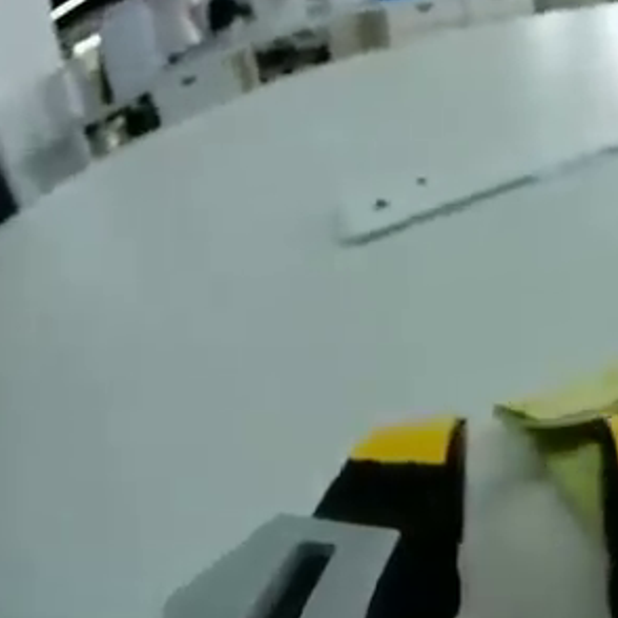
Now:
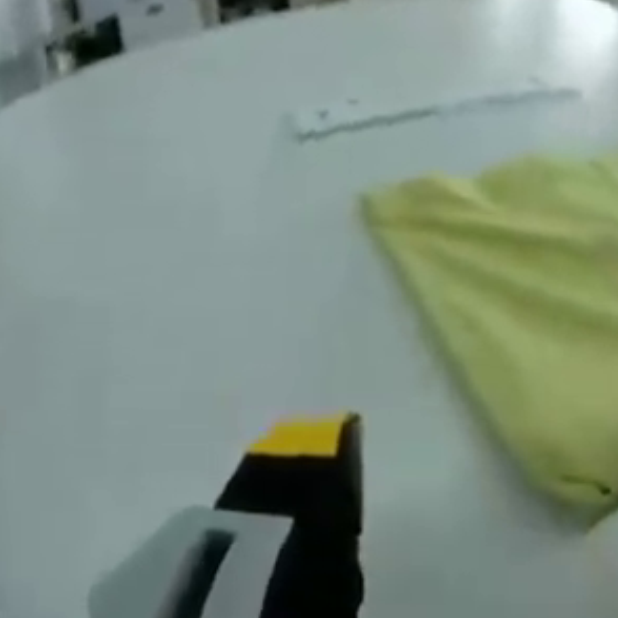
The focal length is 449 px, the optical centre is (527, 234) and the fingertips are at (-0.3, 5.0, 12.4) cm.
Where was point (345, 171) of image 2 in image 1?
[413, 266]
